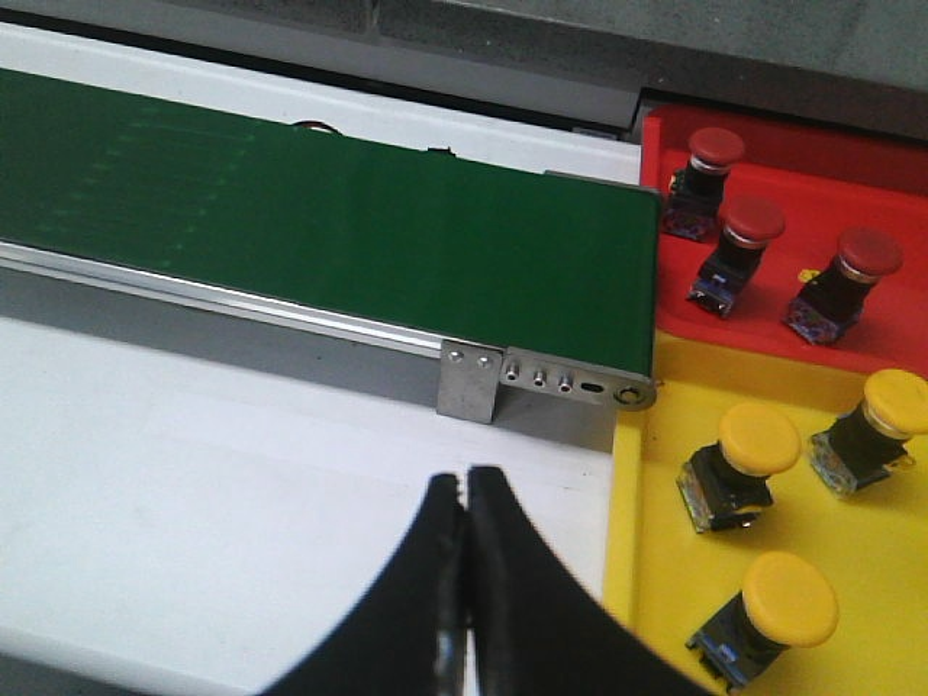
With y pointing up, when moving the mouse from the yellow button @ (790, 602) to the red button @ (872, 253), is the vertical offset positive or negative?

Positive.

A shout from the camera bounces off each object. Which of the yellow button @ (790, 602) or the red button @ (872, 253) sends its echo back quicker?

The yellow button.

